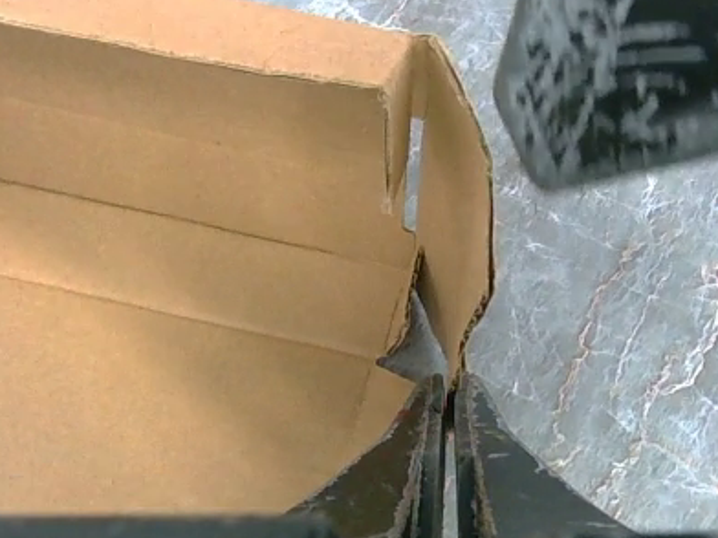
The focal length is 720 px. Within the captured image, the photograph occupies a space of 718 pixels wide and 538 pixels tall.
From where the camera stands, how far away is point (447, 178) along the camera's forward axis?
0.14m

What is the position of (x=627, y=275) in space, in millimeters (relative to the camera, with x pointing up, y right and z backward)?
(-2, 77, -199)

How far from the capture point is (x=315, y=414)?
180mm

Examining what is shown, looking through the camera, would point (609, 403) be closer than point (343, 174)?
No

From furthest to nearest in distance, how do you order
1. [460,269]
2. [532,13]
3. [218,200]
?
[218,200] > [460,269] > [532,13]

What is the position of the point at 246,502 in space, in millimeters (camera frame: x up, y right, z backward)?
(-55, -26, -171)

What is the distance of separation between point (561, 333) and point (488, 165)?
8.6cm

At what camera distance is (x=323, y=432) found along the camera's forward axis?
0.584 feet

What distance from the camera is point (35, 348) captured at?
0.619ft

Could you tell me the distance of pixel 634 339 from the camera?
19.0 cm

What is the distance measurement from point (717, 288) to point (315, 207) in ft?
0.39

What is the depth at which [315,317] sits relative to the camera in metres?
0.19

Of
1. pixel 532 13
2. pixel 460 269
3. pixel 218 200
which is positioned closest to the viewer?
pixel 532 13

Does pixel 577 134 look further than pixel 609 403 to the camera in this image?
No

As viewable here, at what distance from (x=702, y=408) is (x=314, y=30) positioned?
0.451 ft

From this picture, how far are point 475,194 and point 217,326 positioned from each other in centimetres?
8.7

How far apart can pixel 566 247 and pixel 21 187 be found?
0.15 m

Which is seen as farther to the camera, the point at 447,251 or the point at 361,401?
the point at 361,401

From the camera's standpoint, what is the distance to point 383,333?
0.19 meters

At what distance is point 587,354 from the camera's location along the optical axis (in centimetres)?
18.9

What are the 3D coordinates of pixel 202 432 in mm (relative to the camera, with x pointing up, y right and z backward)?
(-40, -37, -179)

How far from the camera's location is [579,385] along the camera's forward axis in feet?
0.61
